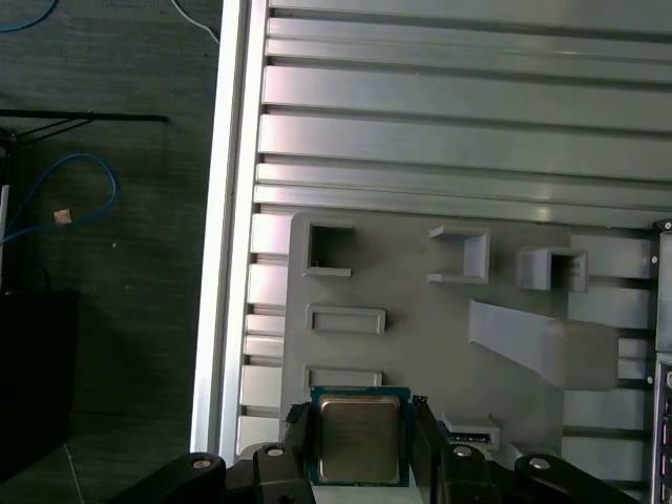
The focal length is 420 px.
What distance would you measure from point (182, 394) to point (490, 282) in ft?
3.527

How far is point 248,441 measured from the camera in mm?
321

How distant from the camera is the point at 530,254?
303mm

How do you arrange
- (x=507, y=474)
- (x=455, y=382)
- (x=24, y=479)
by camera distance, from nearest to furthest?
(x=507, y=474) → (x=455, y=382) → (x=24, y=479)

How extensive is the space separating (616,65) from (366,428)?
0.357 meters

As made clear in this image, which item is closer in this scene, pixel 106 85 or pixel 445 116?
pixel 445 116

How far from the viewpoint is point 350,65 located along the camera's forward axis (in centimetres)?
33.5

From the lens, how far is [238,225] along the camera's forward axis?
328mm

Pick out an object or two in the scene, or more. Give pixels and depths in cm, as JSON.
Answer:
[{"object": "cpu", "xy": [362, 440], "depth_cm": 14.9}, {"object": "slatted table", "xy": [473, 106], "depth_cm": 33.1}, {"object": "grey fixture plate", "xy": [421, 341], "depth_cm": 31.9}]

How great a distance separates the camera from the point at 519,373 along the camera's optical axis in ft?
1.045

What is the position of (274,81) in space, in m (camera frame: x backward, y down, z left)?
(-0.332, -0.141, 0.050)

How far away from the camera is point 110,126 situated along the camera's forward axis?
119.8cm

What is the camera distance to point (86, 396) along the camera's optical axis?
3.792 feet

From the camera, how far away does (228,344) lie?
1.067ft

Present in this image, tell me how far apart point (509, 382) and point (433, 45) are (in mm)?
273

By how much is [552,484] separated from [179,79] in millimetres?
1344

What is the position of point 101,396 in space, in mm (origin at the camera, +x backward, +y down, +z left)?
(-1157, 392, 662)

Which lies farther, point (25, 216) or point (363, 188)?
point (25, 216)
